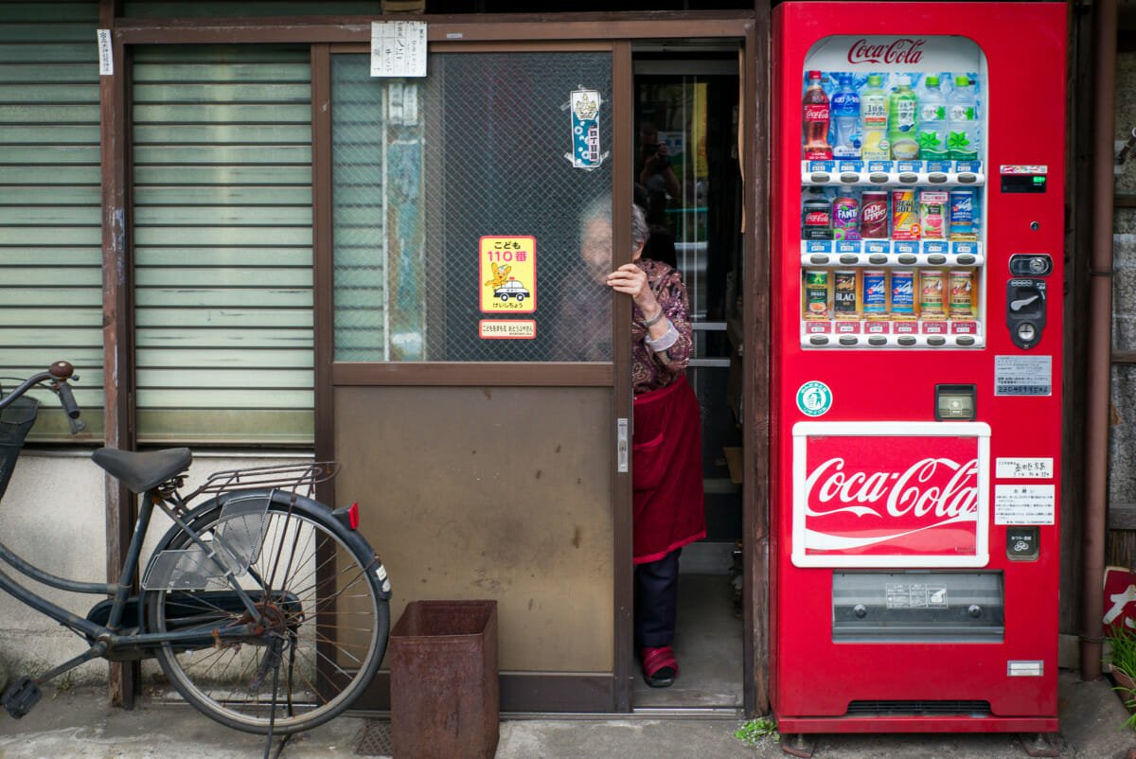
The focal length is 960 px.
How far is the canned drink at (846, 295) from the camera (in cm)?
368.8
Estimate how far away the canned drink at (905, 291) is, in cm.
368.9
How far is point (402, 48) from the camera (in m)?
3.86
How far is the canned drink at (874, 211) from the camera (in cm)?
365.4
